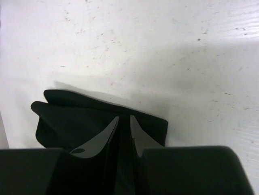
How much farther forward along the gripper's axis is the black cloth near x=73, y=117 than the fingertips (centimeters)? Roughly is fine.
About 4 centimeters.

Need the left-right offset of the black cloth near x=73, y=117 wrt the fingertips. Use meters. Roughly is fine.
About 0.07 meters to the left.

